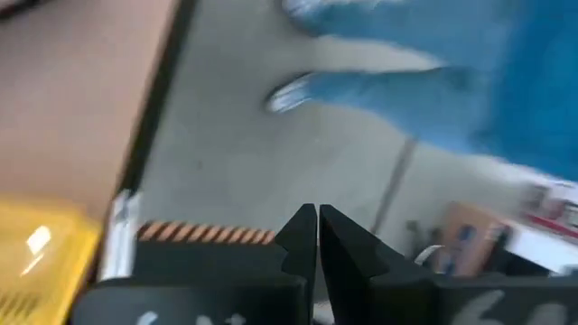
In this image, the depth of the surface at (119, 117) is roughly 272mm.
Ranking the surface at (338, 239) and the surface at (26, 16) by depth, the farther comes out as the surface at (26, 16).
Looking through the camera, the surface at (358, 311) is about 62mm away.
The image puts the surface at (70, 50) at a depth of 237mm.
The surface at (123, 161) and the surface at (119, 117) sit about 43mm from each other.
In this image, the depth of the surface at (56, 143) is roughly 252mm.
From the lens, the surface at (123, 161) is about 286mm away.
